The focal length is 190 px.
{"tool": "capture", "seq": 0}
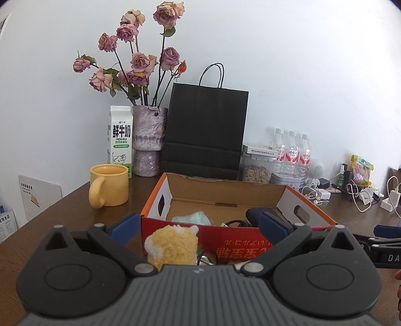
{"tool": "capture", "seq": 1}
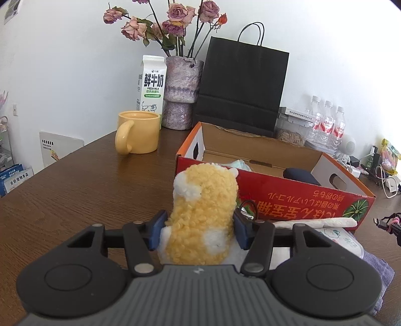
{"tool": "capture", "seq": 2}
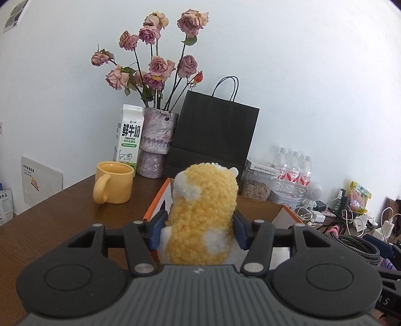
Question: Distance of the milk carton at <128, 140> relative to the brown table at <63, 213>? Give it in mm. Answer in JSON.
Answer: {"estimate_mm": 325}

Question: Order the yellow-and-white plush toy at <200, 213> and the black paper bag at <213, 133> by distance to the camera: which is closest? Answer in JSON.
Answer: {"estimate": "yellow-and-white plush toy"}

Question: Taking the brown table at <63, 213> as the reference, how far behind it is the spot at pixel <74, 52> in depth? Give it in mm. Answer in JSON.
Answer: {"estimate_mm": 355}

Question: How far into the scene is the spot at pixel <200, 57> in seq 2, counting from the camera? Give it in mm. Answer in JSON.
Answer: {"estimate_mm": 655}

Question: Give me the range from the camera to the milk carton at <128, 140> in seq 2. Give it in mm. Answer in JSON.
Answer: {"estimate_mm": 563}

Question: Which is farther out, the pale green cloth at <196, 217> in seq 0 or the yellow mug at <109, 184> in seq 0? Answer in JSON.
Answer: {"estimate": "yellow mug"}

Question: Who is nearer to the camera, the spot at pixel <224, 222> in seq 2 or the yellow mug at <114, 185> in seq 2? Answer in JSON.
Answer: {"estimate": "spot at pixel <224, 222> in seq 2"}

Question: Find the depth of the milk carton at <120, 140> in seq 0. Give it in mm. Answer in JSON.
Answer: {"estimate_mm": 542}

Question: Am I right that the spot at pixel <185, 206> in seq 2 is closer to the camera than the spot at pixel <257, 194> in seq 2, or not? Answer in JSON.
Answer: {"estimate": true}

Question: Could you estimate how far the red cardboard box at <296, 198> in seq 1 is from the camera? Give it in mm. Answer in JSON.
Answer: {"estimate_mm": 215}

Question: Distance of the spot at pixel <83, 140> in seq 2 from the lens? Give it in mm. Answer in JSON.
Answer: {"estimate_mm": 737}

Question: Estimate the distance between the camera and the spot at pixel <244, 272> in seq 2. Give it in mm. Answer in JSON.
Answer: {"estimate_mm": 57}

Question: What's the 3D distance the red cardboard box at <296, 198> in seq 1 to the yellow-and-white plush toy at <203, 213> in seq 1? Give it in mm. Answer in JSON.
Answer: {"estimate_mm": 152}

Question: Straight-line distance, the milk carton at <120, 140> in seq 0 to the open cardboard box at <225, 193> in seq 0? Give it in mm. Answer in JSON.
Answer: {"estimate_mm": 355}

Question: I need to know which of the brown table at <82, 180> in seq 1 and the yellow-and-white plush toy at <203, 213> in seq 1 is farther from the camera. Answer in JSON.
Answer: {"estimate": "brown table"}

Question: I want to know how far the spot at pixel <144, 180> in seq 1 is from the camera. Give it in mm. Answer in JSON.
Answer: {"estimate_mm": 291}

